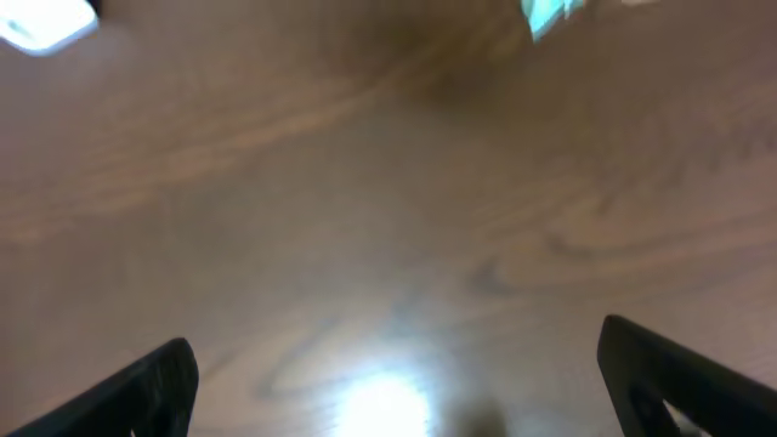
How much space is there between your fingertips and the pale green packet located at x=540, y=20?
Roughly 0.383 meters
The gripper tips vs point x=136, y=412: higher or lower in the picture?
Higher
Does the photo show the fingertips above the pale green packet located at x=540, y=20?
No
